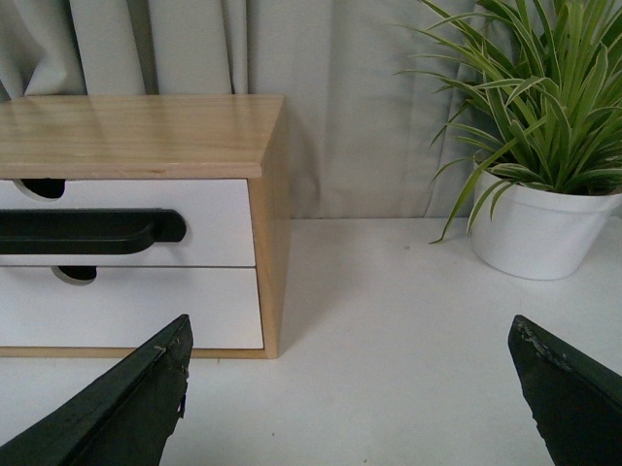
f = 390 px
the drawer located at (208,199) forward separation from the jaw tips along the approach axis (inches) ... 7.8
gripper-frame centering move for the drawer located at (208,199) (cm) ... 8.8 to the left, 5.5 down
